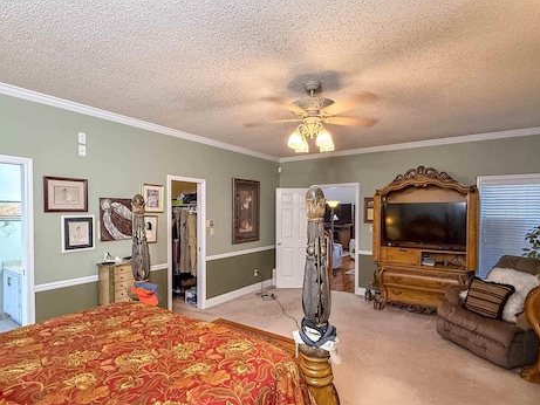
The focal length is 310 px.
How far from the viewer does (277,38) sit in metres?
2.03

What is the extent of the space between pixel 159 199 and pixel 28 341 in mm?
2554

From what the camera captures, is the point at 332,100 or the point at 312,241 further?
the point at 332,100

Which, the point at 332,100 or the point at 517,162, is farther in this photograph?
the point at 517,162

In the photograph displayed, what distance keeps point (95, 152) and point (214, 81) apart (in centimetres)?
174

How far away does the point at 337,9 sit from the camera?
1765mm

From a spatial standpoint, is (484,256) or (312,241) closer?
(312,241)

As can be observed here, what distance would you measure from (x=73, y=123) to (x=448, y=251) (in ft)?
16.5

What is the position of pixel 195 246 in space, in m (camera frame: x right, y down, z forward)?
(-1.24, 0.73, 4.97)

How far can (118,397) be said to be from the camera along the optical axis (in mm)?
1179

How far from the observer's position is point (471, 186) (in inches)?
170

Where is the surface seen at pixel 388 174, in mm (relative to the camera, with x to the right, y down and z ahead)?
(1991, -448, 5276)

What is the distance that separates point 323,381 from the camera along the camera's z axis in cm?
166

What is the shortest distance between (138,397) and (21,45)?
235 centimetres

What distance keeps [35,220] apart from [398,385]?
3701 mm

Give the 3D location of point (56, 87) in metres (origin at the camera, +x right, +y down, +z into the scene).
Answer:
(-1.94, -1.04, 2.78)

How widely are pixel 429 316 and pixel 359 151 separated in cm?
287

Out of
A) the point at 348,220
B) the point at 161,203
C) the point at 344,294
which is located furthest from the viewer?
the point at 348,220

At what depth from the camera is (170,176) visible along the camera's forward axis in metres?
4.26

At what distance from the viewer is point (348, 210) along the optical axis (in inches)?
441

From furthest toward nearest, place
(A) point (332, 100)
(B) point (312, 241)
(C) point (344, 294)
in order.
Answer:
(C) point (344, 294), (A) point (332, 100), (B) point (312, 241)

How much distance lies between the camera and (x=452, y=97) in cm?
310

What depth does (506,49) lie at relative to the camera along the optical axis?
2.19 metres
